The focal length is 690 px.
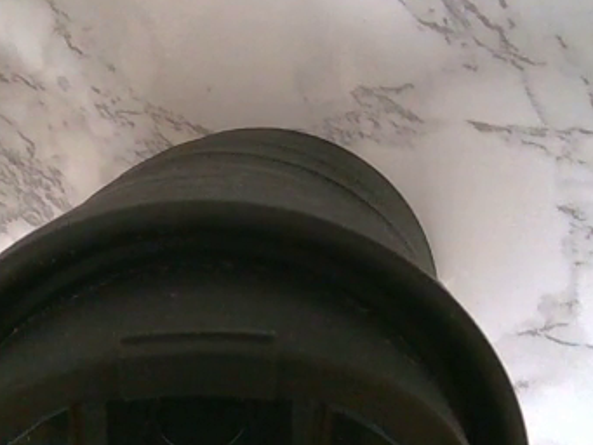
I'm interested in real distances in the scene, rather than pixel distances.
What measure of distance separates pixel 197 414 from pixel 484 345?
3.8 centimetres

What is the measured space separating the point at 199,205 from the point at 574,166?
0.113 metres

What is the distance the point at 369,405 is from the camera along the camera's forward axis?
0.069 metres

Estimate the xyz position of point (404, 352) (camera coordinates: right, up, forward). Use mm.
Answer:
(12, -15, 81)

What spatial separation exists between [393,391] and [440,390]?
0.063ft

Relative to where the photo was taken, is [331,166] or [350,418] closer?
[350,418]

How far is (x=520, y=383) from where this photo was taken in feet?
0.584

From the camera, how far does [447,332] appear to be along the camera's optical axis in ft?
0.281

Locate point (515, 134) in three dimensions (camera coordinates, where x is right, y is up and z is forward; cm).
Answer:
(4.9, 1.9, 16.5)

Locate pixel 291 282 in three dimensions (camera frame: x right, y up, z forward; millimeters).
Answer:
(-1, -7, 80)

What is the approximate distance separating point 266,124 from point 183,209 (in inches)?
3.84

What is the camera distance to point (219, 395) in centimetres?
6.6

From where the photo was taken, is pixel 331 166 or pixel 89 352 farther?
pixel 331 166

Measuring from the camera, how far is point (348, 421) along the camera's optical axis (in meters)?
0.073

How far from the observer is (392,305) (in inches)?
3.35

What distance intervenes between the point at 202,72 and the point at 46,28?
1.73 inches

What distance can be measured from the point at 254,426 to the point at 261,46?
0.117 meters

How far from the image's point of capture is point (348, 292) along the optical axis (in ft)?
0.274

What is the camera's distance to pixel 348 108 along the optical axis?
16.9cm

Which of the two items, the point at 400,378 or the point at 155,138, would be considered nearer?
the point at 400,378

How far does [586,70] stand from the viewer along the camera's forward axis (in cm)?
16.0
